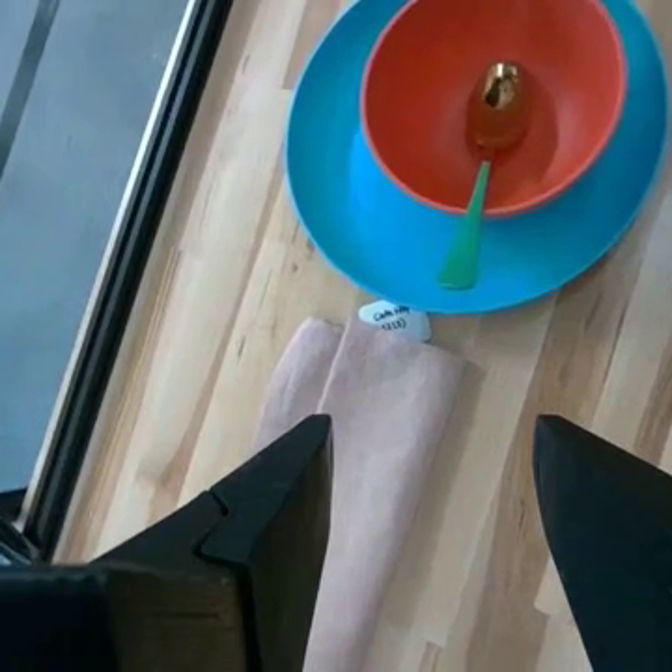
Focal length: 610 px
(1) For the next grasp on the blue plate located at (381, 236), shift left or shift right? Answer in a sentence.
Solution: To bring the tool in line with the blue plate located at (381, 236), nudge it left.
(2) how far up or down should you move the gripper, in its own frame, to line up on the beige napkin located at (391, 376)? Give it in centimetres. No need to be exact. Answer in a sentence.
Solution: The up/down move of the end effector in its own frame that lines it up with the beige napkin located at (391, 376) is 11 cm down.
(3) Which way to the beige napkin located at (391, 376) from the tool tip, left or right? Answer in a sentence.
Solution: In the photo, the beige napkin located at (391, 376) is found to the left of the gripper.
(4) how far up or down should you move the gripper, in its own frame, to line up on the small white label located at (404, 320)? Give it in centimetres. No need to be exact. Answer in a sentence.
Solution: For the arm to point straight at the small white label located at (404, 320), its up/down shift in the gripper's frame is 7 cm down.
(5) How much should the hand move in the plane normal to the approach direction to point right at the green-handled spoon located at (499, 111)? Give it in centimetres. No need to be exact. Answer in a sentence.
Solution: The in-plane displacement from the gripper axis to the green-handled spoon located at (499, 111) amounts to 6 cm to the right and 6 cm up.
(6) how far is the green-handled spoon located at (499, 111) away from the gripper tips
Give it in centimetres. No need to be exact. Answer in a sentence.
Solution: From the end effector fingertips to the green-handled spoon located at (499, 111) it is 34 cm.
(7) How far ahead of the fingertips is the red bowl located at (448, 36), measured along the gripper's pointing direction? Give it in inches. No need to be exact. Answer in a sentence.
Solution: Depth-wise, along the approach, the red bowl located at (448, 36) lies in front of the fingers by 13 in.
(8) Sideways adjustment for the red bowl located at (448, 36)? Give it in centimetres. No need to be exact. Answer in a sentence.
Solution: The off-center distance of the red bowl located at (448, 36) from the gripper centerline is 3 cm to the right.
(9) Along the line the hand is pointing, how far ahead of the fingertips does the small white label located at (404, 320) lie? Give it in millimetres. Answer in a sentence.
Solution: The small white label located at (404, 320) lies ahead of the gripper tips, along the gripper axis, by 305 mm.
